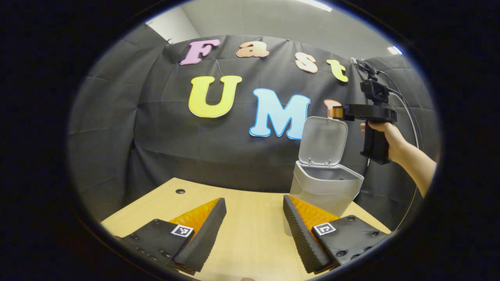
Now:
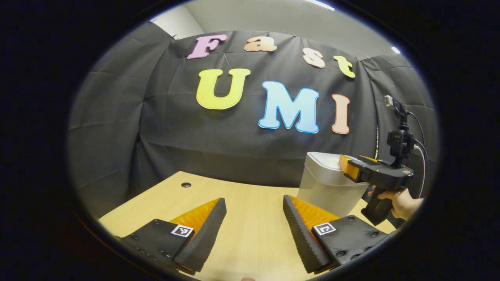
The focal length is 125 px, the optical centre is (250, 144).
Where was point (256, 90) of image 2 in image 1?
[248, 97]
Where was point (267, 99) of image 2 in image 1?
[258, 107]
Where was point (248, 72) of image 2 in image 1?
[240, 79]
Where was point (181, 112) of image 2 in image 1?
[174, 120]
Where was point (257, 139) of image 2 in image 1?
[248, 147]
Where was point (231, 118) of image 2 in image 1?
[222, 126]
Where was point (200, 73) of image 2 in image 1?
[192, 80]
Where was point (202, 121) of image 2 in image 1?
[195, 128]
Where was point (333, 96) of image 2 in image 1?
[325, 101]
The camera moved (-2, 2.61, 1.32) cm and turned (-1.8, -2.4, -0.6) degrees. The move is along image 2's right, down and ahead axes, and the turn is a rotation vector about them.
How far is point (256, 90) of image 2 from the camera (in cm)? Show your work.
Match in image 1: (248, 97)
Lens distortion: too large to triangulate
Estimated depth ≈ 67.9 cm
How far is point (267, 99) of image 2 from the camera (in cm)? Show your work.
Match in image 1: (258, 107)
Lens distortion: too large to triangulate
Estimated depth ≈ 67.9 cm
